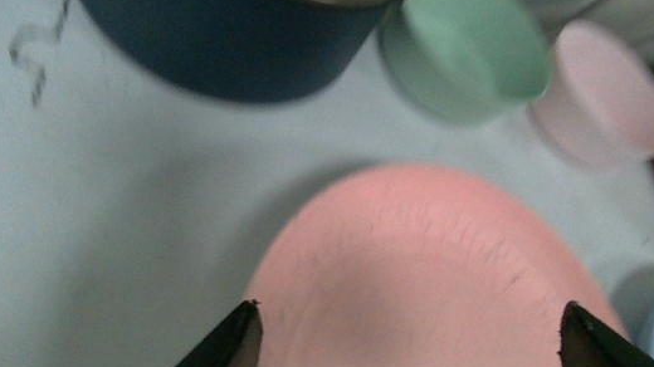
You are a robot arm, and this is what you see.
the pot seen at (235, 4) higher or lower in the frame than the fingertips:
higher
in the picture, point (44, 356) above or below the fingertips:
below
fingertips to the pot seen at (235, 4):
54mm left, 38mm up, 126mm forward
